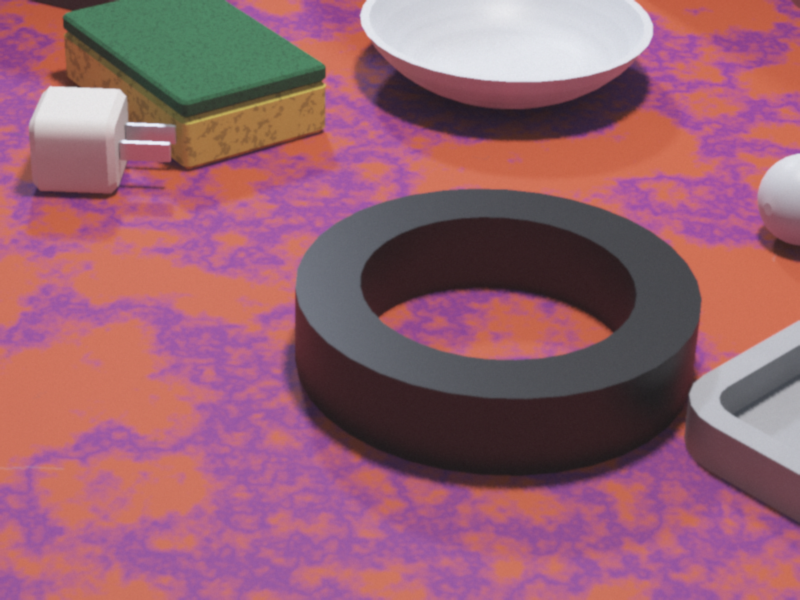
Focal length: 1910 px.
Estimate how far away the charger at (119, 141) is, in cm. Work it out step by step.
Physical size ≈ 4.9 cm
Endpoints: (29, 138), (175, 143)
Size in the image = √((175 - 29)² + (143 - 138)²) = 146 px
Distance from the camera = focal length · physical size / size in the image = 1910 · 4.9 / 146 = 64.1 cm
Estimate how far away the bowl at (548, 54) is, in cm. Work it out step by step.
Physical size ≈ 8.9 cm
Endpoints: (382, 54), (639, 54)
Size in the image = 639 - 382 = 257 px
Distance from the camera = focal length · physical size / size in the image = 1910 · 8.9 / 257 = 66.1 cm
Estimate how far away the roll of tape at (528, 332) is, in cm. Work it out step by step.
Physical size ≈ 10.7 cm
Endpoints: (295, 323), (696, 340)
Size in the image = √((696 - 295)² + (340 - 323)²) = 401 px
Distance from the camera = focal length · physical size / size in the image = 1910 · 10.7 / 401 = 51.0 cm
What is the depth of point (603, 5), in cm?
71.0
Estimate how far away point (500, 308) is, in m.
0.560
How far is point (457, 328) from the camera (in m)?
0.550
